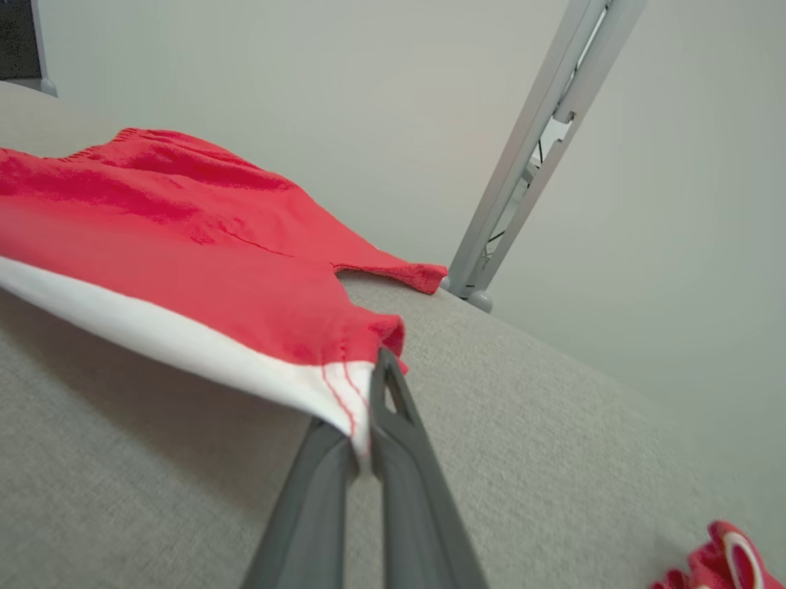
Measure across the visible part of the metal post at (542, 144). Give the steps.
Physical size ≈ 7.1 cm
Edges: (512, 129), (562, 154)
Size in pixels = sqrt((562 - 512)^2 + (154 - 129)^2) = 56 px
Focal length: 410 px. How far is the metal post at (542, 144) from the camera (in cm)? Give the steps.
Distance = focal length * physical size / size in pixels = 410 * 7.1 / 56 = 52.0 cm
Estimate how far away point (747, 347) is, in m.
0.501
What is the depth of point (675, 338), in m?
0.539
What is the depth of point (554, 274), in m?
0.586
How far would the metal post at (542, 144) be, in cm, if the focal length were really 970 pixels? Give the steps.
Distance = focal length * physical size / size in pixels = 970 * 7.1 / 56 = 123.0 cm
